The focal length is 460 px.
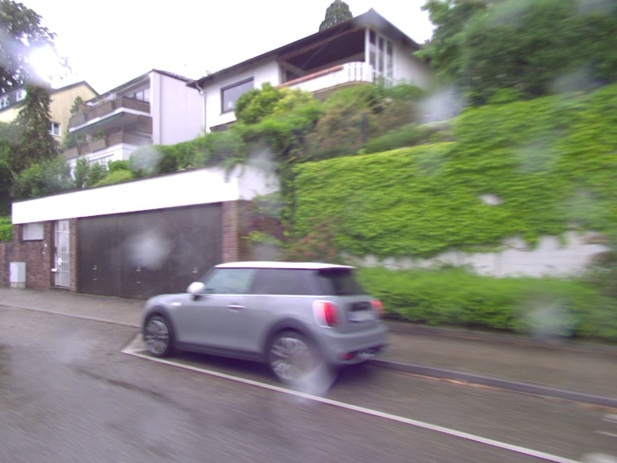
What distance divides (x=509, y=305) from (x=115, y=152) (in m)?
30.0

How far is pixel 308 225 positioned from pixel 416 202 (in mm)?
2989

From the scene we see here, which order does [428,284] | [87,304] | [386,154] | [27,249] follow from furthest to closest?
[27,249] → [87,304] → [386,154] → [428,284]

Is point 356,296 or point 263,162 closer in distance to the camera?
point 356,296

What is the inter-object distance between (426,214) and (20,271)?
16.9m

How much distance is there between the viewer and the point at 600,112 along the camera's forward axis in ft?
28.7

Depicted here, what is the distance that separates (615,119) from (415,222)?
3.92 m

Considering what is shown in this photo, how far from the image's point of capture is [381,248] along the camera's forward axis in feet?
36.6

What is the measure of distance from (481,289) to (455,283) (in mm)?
445

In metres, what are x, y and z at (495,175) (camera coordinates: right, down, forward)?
(3.71, -1.09, 9.74)

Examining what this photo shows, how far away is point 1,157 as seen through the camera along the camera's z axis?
3557 centimetres

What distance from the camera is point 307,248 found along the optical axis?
10848 mm

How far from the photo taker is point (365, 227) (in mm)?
11378

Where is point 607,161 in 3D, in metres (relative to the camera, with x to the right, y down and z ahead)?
(5.16, -1.18, 8.66)

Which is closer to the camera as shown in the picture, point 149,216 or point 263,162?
point 263,162

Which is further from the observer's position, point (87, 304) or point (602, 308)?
point (87, 304)

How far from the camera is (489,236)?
32.0 feet

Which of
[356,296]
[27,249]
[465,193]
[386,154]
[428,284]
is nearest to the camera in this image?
[356,296]

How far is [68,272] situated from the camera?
1700 centimetres

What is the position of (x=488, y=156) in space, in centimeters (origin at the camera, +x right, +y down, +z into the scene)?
(359, -146, 981)

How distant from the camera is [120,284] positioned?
14.7 m

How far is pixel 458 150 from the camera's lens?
1013cm

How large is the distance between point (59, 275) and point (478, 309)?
1567cm
